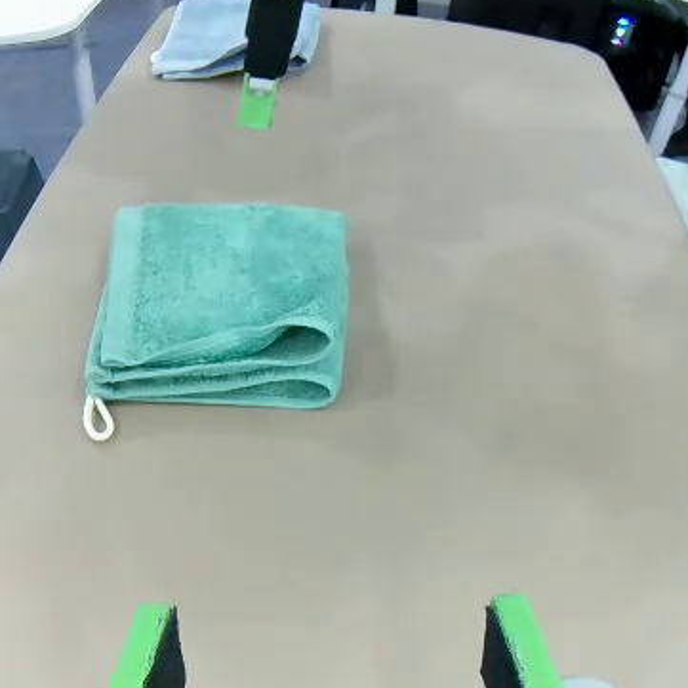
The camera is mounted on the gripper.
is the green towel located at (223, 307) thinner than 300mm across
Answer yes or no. Yes
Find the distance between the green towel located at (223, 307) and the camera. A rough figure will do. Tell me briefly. The green towel located at (223, 307) sits 46cm from the camera.
